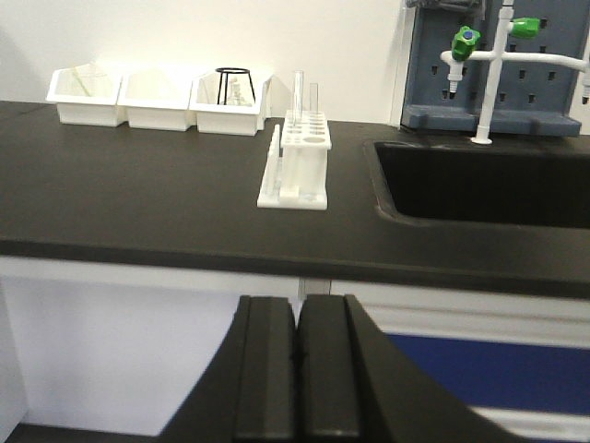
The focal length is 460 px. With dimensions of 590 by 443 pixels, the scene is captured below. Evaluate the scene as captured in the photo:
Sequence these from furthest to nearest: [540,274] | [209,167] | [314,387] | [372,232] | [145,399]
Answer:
[145,399] > [209,167] > [372,232] > [540,274] > [314,387]

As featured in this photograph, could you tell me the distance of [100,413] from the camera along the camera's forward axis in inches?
43.71

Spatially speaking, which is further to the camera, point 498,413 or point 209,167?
point 209,167

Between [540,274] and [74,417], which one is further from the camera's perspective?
[74,417]

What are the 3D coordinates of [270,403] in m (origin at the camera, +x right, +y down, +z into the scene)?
(-0.004, 0.035, 0.081)

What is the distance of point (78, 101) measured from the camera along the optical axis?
1001 mm

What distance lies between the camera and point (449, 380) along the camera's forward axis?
58.4 centimetres

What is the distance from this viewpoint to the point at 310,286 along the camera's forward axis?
20.89 inches

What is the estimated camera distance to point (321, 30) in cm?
112.8

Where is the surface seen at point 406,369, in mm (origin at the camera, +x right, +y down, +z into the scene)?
(22, 31, 88)

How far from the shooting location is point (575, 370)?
0.56 meters

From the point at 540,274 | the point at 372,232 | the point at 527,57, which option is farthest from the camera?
the point at 527,57

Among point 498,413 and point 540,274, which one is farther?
point 498,413

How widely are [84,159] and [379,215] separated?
526mm

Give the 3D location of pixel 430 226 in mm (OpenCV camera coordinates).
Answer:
(182, 27, 609)

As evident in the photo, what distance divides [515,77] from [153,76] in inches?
34.88

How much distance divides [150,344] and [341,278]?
66.9cm

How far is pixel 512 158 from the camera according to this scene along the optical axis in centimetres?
98.2

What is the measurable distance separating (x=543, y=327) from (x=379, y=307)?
0.635 feet

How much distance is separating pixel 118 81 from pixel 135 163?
0.32 m

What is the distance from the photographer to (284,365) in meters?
0.09

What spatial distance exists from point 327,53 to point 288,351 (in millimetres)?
1130

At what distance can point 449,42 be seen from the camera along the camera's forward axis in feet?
3.56
